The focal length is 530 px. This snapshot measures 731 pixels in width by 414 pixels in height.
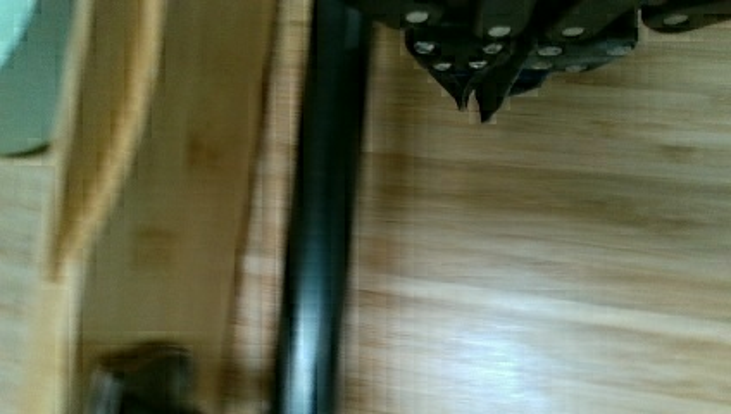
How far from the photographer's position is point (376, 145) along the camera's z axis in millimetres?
234

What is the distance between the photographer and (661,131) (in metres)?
0.214

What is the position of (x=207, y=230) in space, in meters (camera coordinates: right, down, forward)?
(-0.061, 0.011, 0.197)

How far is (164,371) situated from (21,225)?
14.8cm

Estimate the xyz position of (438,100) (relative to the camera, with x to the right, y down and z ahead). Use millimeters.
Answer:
(28, -44, 232)

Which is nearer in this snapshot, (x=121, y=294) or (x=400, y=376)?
(x=121, y=294)

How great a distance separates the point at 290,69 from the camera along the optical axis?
0.241 m

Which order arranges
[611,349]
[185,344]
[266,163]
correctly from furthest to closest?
[266,163] > [611,349] > [185,344]

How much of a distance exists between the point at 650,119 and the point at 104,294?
0.675 feet

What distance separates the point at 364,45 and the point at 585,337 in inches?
5.48

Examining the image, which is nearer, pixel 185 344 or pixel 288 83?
pixel 185 344

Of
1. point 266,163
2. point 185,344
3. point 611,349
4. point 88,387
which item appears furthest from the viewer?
point 266,163

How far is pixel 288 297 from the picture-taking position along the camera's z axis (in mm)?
153

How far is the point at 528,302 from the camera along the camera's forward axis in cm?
21.4

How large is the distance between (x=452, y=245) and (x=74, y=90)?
14.6 centimetres

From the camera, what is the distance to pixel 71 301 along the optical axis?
0.433ft

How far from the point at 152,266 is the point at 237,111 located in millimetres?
76

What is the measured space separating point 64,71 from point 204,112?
0.215 ft

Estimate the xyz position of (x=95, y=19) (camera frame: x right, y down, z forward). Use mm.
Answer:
(-77, -51, 149)

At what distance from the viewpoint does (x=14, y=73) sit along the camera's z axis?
0.188 metres

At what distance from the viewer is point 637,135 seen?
215mm

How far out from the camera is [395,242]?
22.6 cm

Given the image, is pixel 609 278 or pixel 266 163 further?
pixel 266 163
